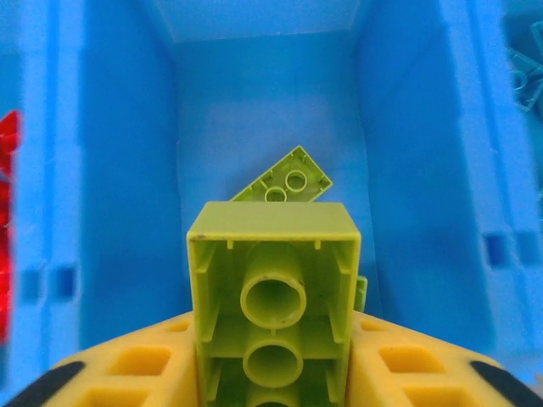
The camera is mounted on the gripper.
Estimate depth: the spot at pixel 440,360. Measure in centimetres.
around 6 cm
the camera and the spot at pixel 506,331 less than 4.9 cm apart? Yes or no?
no
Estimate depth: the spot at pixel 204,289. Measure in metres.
around 0.07 m
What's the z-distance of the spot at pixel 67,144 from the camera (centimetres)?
around 11 cm
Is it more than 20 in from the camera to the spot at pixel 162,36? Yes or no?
no
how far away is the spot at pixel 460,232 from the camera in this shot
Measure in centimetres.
around 12 cm
